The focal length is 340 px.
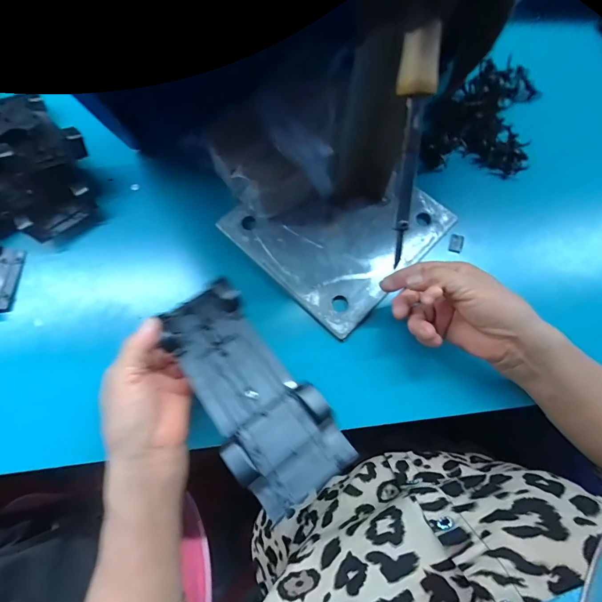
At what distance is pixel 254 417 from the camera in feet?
0.87

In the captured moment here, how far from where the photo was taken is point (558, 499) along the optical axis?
238 millimetres

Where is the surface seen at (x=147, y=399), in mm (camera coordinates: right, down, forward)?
(-121, 77, 272)

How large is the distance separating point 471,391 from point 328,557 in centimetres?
18.8

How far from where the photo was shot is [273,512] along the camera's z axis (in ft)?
0.76

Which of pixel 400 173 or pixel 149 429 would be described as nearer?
pixel 400 173

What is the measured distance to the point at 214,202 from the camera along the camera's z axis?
1.360 feet

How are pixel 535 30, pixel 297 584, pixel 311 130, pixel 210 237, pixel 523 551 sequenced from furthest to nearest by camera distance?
pixel 535 30, pixel 210 237, pixel 311 130, pixel 297 584, pixel 523 551

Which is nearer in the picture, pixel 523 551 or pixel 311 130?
pixel 523 551

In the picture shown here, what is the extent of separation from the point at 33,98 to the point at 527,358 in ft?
2.02

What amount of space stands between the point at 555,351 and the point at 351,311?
177 mm

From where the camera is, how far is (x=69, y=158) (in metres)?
0.38

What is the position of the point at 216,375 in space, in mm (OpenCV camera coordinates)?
(-69, 62, 283)

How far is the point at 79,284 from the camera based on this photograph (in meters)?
0.38

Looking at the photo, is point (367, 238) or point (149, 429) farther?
point (367, 238)

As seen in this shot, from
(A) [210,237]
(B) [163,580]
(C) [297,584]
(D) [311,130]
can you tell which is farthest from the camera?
(A) [210,237]

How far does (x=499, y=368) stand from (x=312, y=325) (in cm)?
17.6

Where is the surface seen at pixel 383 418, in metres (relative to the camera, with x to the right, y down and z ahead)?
(0.082, 0.117, 0.342)

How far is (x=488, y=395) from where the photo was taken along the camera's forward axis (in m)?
0.32

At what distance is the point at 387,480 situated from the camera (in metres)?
0.33

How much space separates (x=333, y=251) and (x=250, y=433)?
0.701ft

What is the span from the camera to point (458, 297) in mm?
281

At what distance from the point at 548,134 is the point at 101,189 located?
877 millimetres
